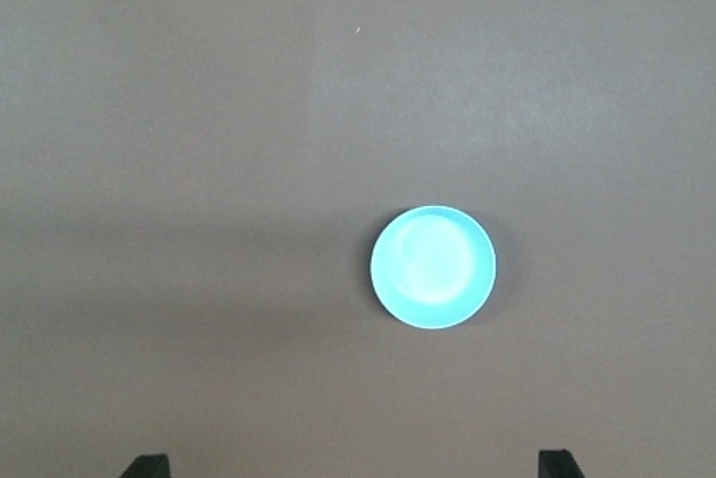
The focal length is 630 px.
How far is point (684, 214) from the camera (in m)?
0.637
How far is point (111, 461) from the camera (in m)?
0.665
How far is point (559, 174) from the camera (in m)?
0.633
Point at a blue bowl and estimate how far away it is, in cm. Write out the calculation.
Location: (433, 258)
Edges: (370, 267), (494, 267)
Size in the image = 494 − 370 = 124 px
True size ≈ 12.3 cm
Depth = focal length × true size ÷ size in the image = 630 × 12.3 ÷ 124 = 62.5 cm
